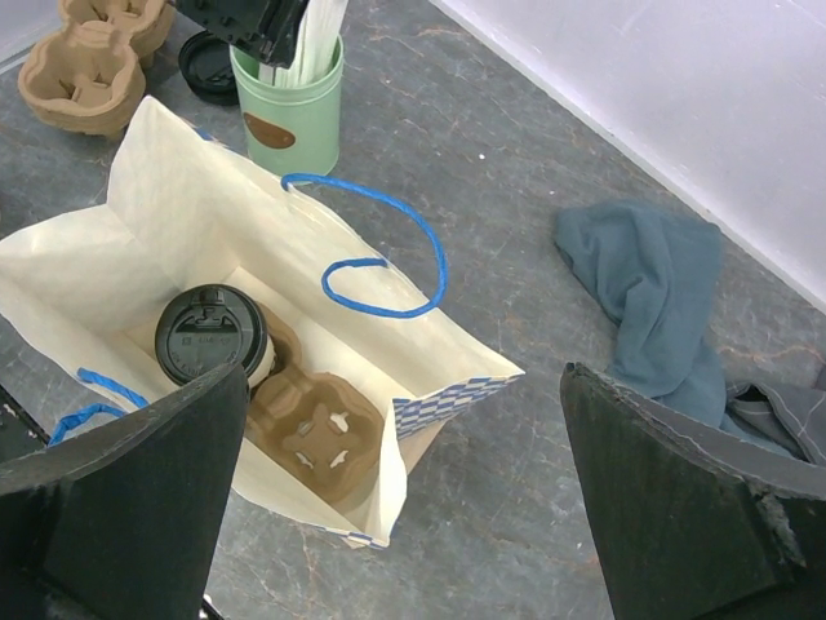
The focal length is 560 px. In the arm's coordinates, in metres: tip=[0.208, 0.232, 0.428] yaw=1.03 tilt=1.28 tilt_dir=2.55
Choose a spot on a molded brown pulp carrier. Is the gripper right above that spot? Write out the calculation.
Molded brown pulp carrier: pixel (316, 433)
Going straight down, the gripper lands at: (345, 493)
Gap right in the image ≈ -0.029 m
Gap up in the image ≈ 0.056 m
Image right, in the arm's axes = (cos(yaw), sin(yaw)) = (cos(1.03), sin(1.03)) = (0.515, 0.857)
Image up, in the arm's axes = (-sin(yaw), cos(yaw)) = (-0.857, 0.515)
Move = gap right × image right + gap up × image up = -0.029 × (0.515, 0.857) + 0.056 × (-0.857, 0.515) = (-0.063, 0.004) m
New position = tip + move = (0.208, 0.232) + (-0.063, 0.004) = (0.145, 0.236) m
Length of the move = √((-0.063)² + 0.004²) = 0.063 m
Lined up (within 0.02 m)? 0.063 ≥ 0.02, so no
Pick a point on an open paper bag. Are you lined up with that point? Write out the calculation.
Open paper bag: pixel (187, 220)
Going straight down, the gripper lands at: (345, 493)
Gap right in the image ≈ -0.128 m
Gap up in the image ≈ 0.175 m
Image right, in the arm's axes = (cos(yaw), sin(yaw)) = (cos(1.03), sin(1.03)) = (0.515, 0.857)
Image up, in the arm's axes = (-sin(yaw), cos(yaw)) = (-0.857, 0.515)
Move = gap right × image right + gap up × image up = -0.128 × (0.515, 0.857) + 0.175 × (-0.857, 0.515) = (-0.216, -0.020) m
New position = tip + move = (0.208, 0.232) + (-0.216, -0.020) = (-0.008, 0.212) m
Length of the move = √((-0.216)² + (-0.020)²) = 0.217 m
Lined up (within 0.02 m)? 0.217 ≥ 0.02, so no
